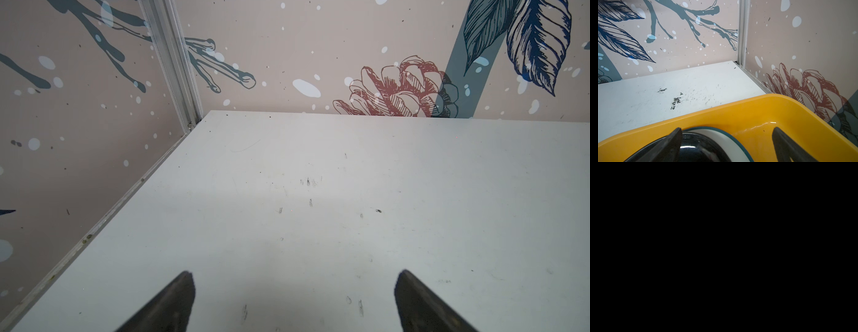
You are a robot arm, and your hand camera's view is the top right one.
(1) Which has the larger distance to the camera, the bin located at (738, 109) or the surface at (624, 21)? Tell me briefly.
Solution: The surface at (624, 21) is further.
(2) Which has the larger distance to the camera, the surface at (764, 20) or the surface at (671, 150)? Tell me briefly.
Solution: The surface at (764, 20) is further.
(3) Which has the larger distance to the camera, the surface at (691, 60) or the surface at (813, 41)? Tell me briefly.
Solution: The surface at (691, 60) is further.
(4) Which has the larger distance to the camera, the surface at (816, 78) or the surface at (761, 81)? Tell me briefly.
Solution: The surface at (761, 81) is further.
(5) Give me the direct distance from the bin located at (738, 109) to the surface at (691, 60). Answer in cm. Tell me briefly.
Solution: About 38.7 cm, straight-line.
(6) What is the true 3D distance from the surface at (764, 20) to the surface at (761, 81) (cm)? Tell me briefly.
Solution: Around 23.0 cm.
